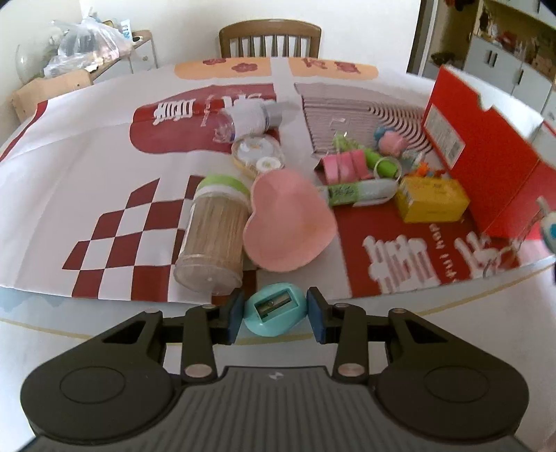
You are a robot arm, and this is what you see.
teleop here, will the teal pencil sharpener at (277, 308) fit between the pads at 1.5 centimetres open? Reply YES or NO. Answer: NO
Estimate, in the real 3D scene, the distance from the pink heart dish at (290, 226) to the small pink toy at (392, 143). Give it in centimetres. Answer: Approximately 17.2 centimetres
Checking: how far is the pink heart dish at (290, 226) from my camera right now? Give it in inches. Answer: Approximately 7.3 inches
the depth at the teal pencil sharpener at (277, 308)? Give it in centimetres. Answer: Approximately 13.9 centimetres
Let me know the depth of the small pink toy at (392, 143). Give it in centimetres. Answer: Approximately 26.1 centimetres
